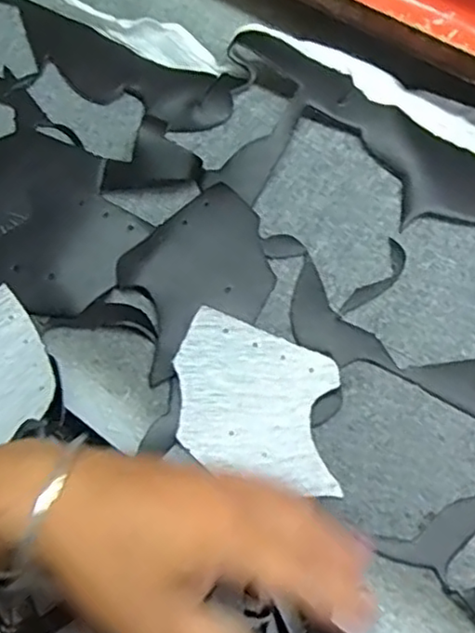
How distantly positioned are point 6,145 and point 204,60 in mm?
164

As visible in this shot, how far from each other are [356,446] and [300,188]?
18.2 cm

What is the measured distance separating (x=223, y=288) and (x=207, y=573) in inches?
8.33

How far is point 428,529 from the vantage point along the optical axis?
1.274 feet

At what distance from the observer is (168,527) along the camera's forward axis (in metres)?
0.263

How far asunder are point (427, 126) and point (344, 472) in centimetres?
25.1

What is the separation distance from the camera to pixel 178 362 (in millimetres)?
407

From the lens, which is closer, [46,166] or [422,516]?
[422,516]

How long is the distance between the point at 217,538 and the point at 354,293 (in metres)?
0.218

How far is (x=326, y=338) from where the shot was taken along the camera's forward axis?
42.5cm

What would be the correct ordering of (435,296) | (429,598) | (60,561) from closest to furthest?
(60,561), (429,598), (435,296)

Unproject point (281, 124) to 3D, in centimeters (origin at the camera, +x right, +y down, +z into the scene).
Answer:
(3.2, -13.9, 46.9)

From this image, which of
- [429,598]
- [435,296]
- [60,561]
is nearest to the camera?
[60,561]

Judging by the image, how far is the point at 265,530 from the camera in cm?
27.5

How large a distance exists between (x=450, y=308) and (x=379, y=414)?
0.086m

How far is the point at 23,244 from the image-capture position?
1.470 feet

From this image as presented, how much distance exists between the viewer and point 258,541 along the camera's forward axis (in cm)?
27.0

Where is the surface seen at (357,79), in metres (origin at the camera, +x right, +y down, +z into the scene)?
(0.087, -0.173, 0.472)

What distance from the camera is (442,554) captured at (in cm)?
38.4

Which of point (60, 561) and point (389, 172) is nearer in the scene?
point (60, 561)

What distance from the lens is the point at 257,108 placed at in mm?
486

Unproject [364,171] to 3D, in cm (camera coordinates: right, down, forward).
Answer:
(9.1, -10.4, 46.7)

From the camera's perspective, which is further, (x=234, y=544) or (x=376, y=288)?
(x=376, y=288)
